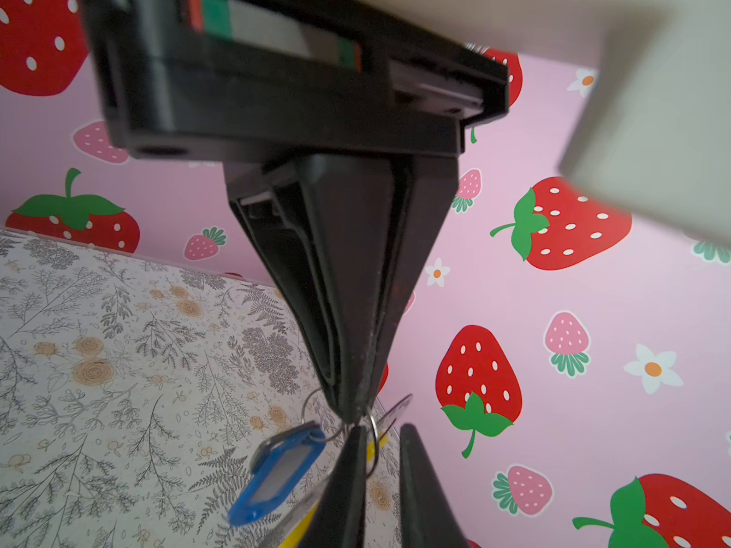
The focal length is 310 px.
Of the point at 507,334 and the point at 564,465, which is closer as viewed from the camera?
the point at 564,465

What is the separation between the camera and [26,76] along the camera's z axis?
456 mm

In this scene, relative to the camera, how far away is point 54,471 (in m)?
0.317

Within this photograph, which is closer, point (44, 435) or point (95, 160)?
point (44, 435)

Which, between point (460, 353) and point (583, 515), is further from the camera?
point (460, 353)

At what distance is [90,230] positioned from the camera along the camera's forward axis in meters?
0.598

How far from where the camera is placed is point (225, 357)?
0.540m

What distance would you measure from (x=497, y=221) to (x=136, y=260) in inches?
27.56

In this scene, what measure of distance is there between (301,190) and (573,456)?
1.962 ft

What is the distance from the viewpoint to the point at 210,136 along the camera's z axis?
0.047 m

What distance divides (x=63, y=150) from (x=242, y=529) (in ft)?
1.937

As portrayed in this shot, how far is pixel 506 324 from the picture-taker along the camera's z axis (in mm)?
576

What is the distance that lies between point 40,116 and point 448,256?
0.724 m

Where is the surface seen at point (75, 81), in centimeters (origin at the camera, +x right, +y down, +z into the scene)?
(-42.8, -26.8, 48.0)

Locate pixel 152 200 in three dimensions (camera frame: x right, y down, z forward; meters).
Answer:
(-0.409, -0.133, 0.621)

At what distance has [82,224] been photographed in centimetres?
58.8

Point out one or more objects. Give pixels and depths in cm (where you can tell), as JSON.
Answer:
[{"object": "blue tag", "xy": [281, 476], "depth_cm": 11.5}, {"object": "small wire ring", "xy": [375, 431]}]

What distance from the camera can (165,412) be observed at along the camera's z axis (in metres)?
0.417
